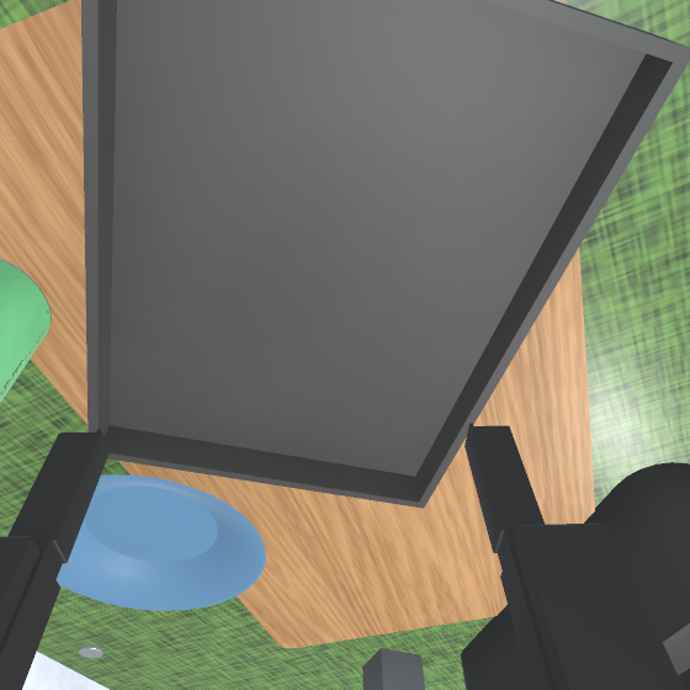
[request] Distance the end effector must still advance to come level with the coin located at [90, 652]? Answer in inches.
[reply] 4.5 inches along the approach axis.
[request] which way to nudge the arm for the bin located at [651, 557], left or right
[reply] Right, I think.
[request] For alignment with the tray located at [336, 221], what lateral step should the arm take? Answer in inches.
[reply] I'd say 0.6 inches to the right.
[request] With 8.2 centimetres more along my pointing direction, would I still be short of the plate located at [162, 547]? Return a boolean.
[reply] True
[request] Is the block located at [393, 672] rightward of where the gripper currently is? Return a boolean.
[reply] True
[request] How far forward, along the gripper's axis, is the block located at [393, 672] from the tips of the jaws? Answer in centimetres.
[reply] Roughly 9.3 centimetres.
